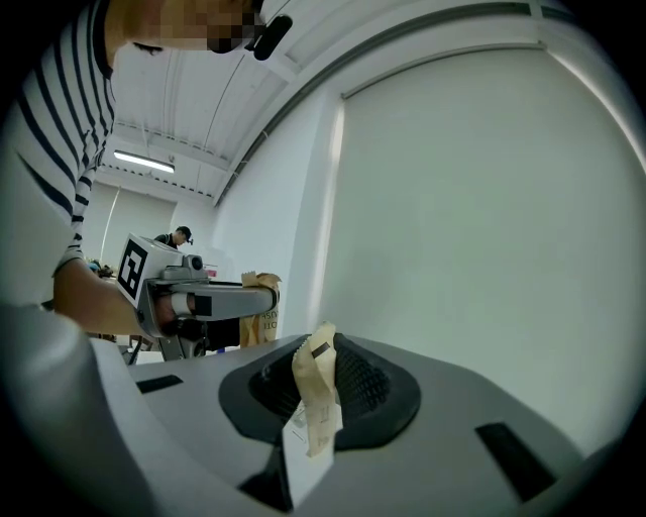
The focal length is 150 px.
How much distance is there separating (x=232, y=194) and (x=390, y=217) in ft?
7.812

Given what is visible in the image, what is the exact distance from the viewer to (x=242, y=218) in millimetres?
1215

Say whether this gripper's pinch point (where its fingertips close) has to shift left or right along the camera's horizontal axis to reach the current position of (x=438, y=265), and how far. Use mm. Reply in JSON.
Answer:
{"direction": "right", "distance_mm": 330}

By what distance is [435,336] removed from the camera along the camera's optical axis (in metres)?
0.331

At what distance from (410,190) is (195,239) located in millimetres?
4252

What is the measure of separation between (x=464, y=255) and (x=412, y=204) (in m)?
0.229

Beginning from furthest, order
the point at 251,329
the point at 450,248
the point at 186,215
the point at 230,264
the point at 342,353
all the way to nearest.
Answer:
the point at 186,215, the point at 230,264, the point at 450,248, the point at 251,329, the point at 342,353

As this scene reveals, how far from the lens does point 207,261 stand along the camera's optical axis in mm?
1099

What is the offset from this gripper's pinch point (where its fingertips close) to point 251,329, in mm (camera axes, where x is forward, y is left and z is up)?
(51, 75, -29)

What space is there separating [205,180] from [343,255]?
365.1cm

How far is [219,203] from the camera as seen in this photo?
126.86 inches

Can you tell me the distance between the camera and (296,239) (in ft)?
1.884

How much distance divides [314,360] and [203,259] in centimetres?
140.3

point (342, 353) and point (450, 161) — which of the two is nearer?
point (342, 353)

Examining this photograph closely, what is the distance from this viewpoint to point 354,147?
2.231 ft

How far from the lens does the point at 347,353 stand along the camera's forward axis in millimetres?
86

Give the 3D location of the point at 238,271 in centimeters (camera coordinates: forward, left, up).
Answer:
(99.1, 59.3, -9.0)

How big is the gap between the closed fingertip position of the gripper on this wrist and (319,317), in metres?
0.548

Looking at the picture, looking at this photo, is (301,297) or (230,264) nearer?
(301,297)

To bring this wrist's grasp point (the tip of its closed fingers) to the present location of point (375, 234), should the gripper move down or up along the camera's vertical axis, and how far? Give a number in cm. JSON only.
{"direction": "up", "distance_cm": 13.6}

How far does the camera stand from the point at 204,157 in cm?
177.1

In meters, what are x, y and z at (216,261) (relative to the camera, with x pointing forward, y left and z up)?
(1.153, 0.913, -0.023)

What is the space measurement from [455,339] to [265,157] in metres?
1.696

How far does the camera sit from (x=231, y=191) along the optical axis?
2.237 m

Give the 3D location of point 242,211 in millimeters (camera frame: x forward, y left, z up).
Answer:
(1264, 732, 426)

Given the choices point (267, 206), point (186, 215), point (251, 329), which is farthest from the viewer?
point (186, 215)

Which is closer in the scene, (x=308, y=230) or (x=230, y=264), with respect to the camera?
(x=308, y=230)
